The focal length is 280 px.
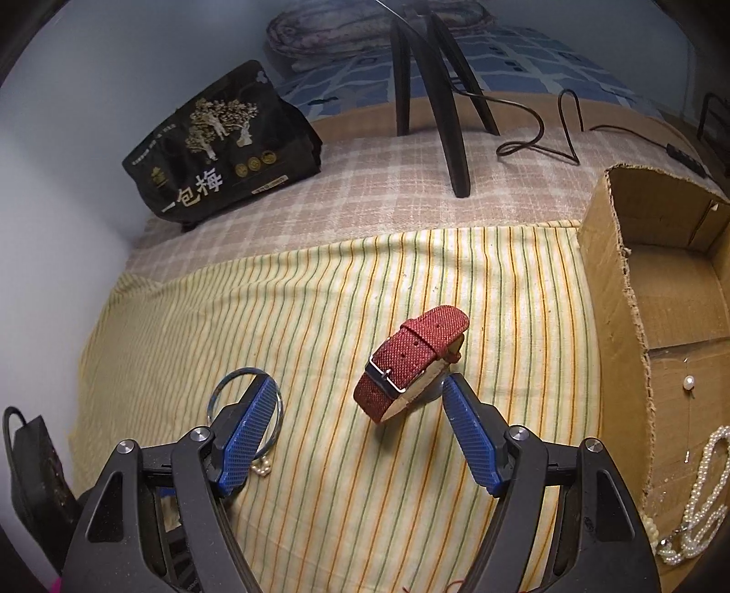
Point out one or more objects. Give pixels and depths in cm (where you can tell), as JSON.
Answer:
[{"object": "red watch", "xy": [411, 365], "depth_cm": 10.3}, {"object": "white pearl strand", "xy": [703, 493]}, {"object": "cardboard box", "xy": [657, 292]}]

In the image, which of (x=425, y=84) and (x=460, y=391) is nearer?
(x=460, y=391)

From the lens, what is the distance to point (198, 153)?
0.25m

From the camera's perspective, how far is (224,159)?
0.840 feet

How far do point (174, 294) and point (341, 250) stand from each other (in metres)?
0.20

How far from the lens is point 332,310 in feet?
0.61

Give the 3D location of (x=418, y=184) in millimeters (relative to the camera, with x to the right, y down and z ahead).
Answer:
(50, -102, 224)

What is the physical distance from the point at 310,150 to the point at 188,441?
287 millimetres

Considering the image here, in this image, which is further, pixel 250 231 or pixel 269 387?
pixel 250 231

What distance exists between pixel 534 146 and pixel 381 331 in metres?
0.23

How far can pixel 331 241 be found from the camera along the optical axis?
22.2 centimetres

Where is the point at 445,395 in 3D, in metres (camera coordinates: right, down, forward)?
(0.037, 0.039, 0.112)

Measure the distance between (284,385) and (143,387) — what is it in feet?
0.62

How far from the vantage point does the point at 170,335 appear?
240 mm

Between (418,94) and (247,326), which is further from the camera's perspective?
(418,94)

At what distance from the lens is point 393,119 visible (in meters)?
0.29

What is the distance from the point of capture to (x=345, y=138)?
0.30m

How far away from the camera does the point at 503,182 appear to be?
0.20 meters
